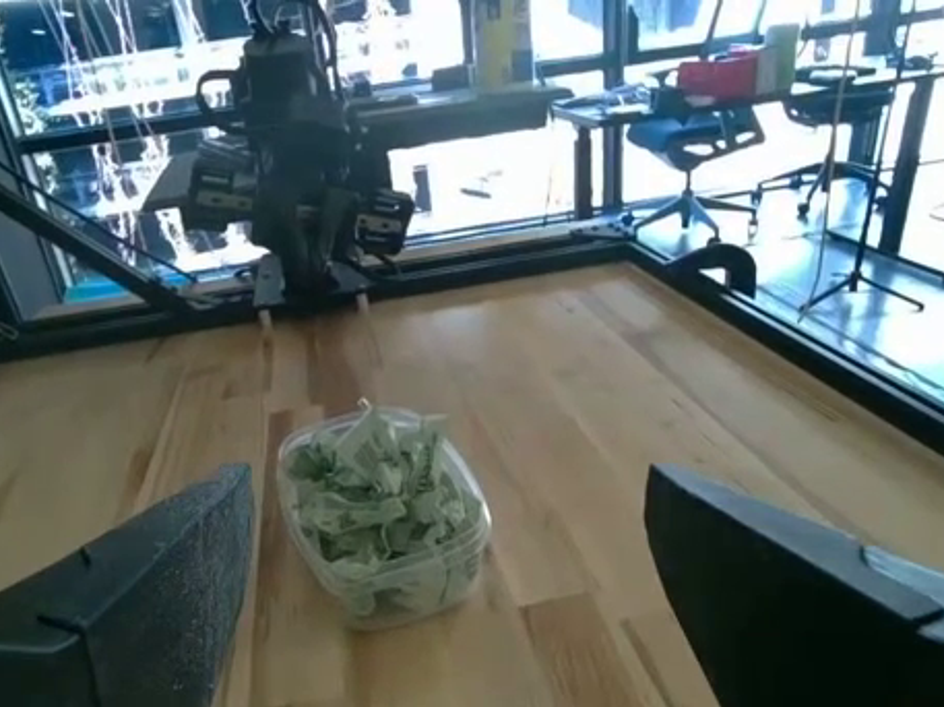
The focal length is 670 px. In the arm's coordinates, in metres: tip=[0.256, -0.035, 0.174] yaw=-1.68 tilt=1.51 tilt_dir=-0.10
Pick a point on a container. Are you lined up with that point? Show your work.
Container: at (385, 515)
Where the gripper would land, going straight down: below the image
Error right in the image ≈ -0.036 m
Error up in the image ≈ 0.184 m
Image right, in the arm's axes = (cos(yaw), sin(yaw)) = (cos(-1.68), sin(-1.68)) = (-0.109, -0.994)
Image up, in the arm's axes = (-sin(yaw), cos(yaw)) = (0.994, -0.109)
Move = error right × image right + error up × image up = -0.036 × (-0.109, -0.994) + 0.184 × (0.994, -0.109) = (0.187, 0.016) m
New position = tip + move = (0.256, -0.035) + (0.187, 0.016) = (0.443, -0.019) m
Distance to move = √(0.187² + 0.016²) = 0.188 m
Lined up (within 0.02 m)? 0.188 ≥ 0.02, so no
